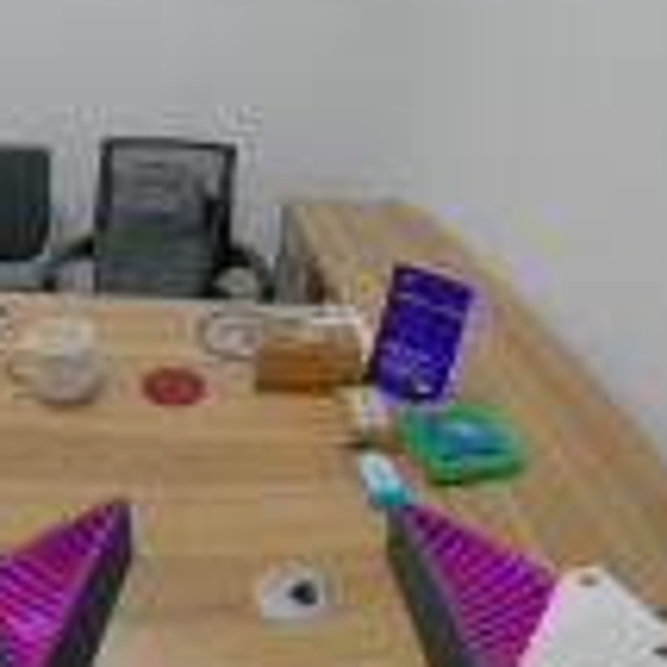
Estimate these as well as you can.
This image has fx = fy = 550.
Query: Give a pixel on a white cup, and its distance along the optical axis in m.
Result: (59, 364), 0.612 metres
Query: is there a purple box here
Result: yes
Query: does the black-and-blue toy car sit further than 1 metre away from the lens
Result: I can't answer that: there isn't a black-and-blue toy car in the photo.
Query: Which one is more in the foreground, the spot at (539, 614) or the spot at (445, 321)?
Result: The spot at (539, 614), I think.
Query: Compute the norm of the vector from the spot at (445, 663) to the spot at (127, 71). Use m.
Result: Roughly 2.001 metres.
